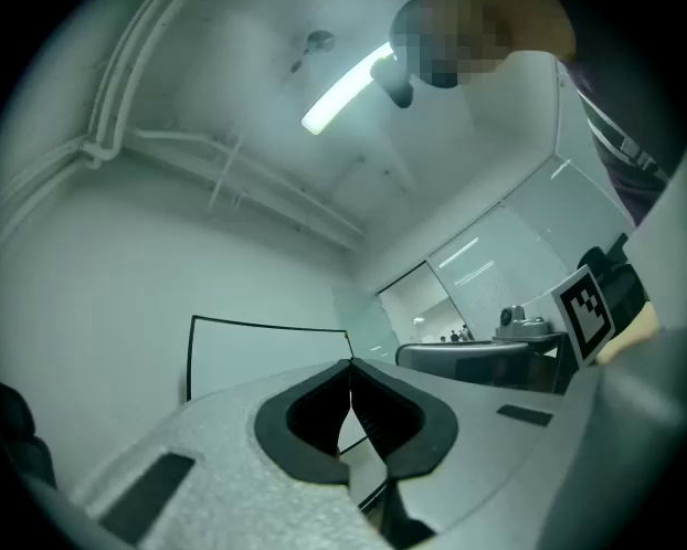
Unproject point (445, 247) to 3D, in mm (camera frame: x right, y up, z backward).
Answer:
(1378, 368, -2032)

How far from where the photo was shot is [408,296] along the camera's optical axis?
245.4 cm

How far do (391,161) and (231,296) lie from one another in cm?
267.2

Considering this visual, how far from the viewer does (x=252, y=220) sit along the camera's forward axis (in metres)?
2.079

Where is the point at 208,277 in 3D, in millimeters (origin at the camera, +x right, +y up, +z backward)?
(-1163, -22, -1201)

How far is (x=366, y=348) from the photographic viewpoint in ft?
5.475

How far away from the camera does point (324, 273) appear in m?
2.581

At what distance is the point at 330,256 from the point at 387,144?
2.047 metres

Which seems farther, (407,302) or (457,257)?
(407,302)

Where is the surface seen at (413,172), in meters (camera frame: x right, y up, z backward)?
(1.174, 1.717, -2.422)

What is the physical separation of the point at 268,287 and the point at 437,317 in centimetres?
219.8

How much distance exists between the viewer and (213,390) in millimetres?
576

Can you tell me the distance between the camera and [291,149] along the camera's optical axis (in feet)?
5.876

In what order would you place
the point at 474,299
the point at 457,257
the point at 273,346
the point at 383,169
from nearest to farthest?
the point at 273,346, the point at 474,299, the point at 457,257, the point at 383,169

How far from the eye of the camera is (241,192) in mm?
1551

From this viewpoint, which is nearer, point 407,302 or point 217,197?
point 217,197

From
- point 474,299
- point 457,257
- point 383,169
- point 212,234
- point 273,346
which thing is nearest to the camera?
point 273,346

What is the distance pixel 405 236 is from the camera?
253.5 centimetres

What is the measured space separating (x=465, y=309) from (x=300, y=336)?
1851 mm

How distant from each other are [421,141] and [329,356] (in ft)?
9.945

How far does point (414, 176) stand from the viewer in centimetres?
247.3

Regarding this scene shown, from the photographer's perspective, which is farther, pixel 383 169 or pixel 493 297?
pixel 383 169

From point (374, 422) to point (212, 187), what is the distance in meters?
2.702
